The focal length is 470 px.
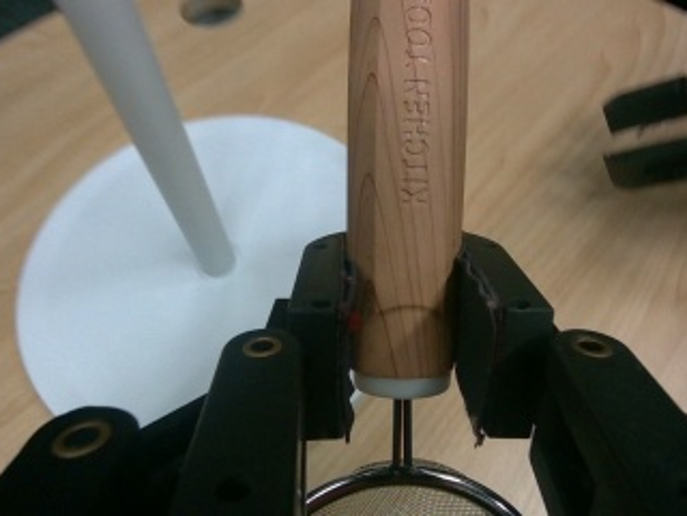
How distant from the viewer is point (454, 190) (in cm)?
9.5

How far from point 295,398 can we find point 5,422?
0.786ft

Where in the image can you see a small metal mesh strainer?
(400, 495)

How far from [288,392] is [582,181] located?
11.31 inches

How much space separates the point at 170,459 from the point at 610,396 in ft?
0.197

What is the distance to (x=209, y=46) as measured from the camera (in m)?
0.351

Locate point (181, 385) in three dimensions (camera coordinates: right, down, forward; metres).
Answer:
(-0.078, 0.062, 0.228)

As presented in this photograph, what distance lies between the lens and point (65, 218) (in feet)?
0.887

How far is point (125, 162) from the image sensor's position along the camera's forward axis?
11.41 inches

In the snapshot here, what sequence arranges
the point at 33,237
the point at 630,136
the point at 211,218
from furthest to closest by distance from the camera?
the point at 630,136
the point at 33,237
the point at 211,218

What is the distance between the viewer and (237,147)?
0.970ft

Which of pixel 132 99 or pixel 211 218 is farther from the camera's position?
pixel 211 218

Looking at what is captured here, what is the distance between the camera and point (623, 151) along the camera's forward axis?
0.759 ft

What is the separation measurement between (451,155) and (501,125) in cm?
24.4

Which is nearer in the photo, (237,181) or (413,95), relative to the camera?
(413,95)

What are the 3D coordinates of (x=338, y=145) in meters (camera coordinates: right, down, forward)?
(-0.003, -0.071, 0.293)

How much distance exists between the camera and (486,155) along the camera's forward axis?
301 millimetres

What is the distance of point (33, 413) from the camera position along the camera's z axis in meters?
0.231
